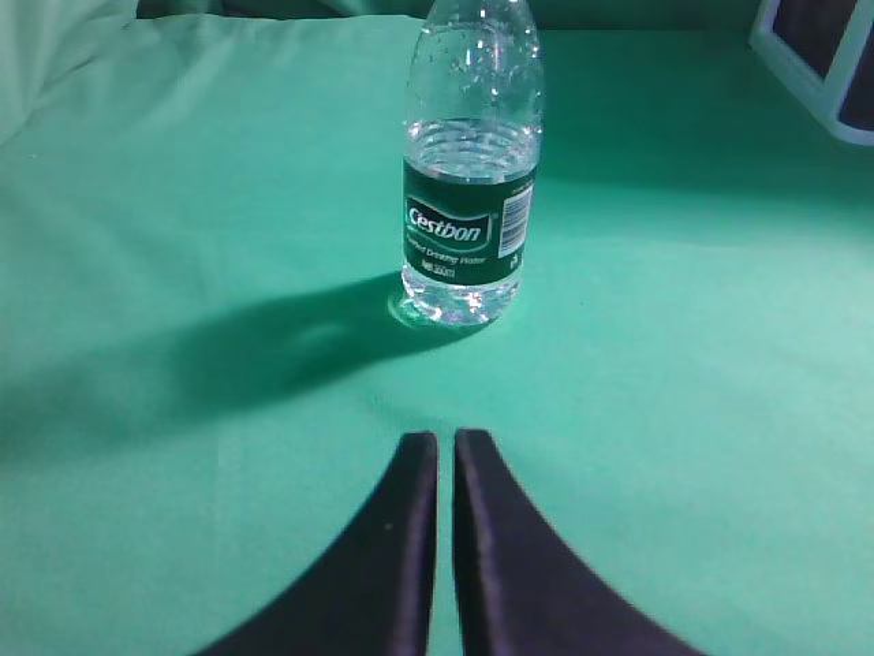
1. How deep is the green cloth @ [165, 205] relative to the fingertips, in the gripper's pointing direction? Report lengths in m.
0.311 m
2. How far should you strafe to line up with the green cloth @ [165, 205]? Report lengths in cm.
17.2 cm to the left
